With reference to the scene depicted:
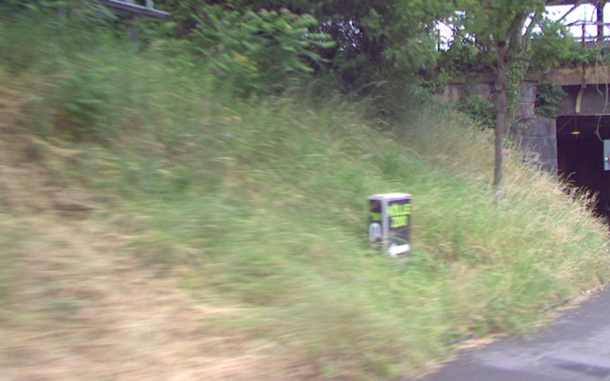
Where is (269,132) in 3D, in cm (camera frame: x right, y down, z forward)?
(-51, -81, 985)

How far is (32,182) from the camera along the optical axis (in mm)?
6648

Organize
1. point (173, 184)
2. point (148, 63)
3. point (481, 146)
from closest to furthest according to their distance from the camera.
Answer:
point (173, 184), point (148, 63), point (481, 146)

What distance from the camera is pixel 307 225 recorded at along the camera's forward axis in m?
7.18

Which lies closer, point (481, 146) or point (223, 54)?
point (223, 54)

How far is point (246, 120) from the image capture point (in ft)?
34.3

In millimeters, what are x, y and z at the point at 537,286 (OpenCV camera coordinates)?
(2582, 1033, 7465)

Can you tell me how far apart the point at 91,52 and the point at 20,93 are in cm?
135

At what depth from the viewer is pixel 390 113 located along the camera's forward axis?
14.3 m

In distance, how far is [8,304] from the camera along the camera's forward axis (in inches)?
176

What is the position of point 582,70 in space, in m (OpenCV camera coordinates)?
(8.85, -3.69, 21.47)

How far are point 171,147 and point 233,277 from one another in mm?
3058

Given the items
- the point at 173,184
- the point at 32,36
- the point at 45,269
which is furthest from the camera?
the point at 32,36

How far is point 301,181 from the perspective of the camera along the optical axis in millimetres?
9167

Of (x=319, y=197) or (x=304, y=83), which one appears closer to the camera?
(x=319, y=197)

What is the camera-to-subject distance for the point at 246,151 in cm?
919

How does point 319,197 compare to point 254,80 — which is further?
point 254,80

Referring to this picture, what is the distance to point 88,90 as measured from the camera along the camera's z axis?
7863mm

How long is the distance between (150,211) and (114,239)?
0.55 m

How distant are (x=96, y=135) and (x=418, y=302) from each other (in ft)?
13.6

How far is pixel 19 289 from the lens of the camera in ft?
15.4

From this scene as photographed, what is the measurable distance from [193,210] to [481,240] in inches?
198

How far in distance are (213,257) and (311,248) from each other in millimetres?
1129
